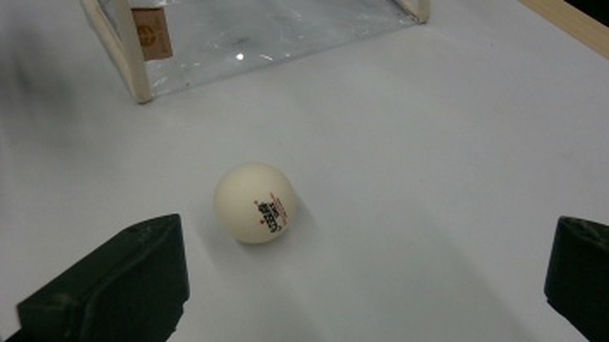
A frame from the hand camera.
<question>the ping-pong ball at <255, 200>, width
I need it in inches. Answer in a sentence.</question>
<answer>The width across the ping-pong ball at <255, 200> works out to 1.5 inches.</answer>
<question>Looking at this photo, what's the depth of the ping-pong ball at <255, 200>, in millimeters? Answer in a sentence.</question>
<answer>Measured from the camera, the ping-pong ball at <255, 200> is 167 millimeters away.</answer>
